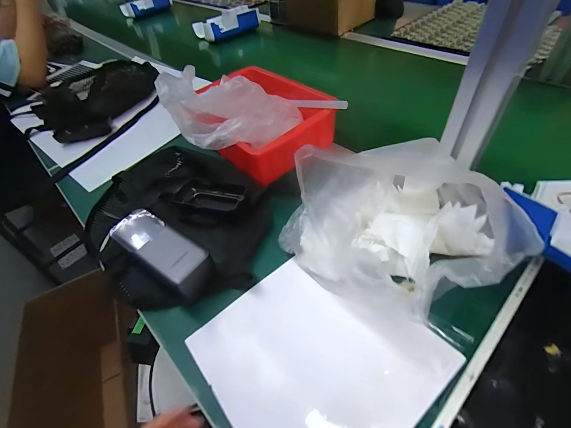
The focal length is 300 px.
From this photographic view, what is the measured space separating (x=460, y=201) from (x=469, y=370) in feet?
0.522

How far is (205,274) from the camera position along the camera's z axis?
1.105 feet

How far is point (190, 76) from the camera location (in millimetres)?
393

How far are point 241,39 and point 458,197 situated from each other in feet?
2.907

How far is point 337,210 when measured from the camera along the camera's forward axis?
0.340 meters

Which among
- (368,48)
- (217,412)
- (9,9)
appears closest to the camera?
(217,412)

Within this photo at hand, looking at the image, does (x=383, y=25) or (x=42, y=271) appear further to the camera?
(x=42, y=271)

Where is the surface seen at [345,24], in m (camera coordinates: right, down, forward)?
(0.175, -0.552, 0.861)

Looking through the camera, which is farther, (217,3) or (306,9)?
(217,3)

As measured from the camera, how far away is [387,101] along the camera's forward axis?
1151 millimetres

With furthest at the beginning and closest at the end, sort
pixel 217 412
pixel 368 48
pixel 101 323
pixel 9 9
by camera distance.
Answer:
pixel 368 48 > pixel 9 9 > pixel 101 323 > pixel 217 412

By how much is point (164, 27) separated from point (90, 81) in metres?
0.720

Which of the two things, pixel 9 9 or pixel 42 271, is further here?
pixel 42 271

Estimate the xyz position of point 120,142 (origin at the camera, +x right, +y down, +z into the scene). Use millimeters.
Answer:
(-332, -145, 597)

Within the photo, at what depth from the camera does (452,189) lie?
302mm

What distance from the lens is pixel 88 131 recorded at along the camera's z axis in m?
0.629

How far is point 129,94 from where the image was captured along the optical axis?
0.728 meters

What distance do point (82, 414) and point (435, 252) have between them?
0.906m

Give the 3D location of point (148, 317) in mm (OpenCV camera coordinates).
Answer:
(-159, 120, 343)

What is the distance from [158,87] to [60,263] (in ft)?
4.335

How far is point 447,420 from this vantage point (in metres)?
0.248

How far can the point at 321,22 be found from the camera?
39.09 inches

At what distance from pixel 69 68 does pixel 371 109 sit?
1.029 m
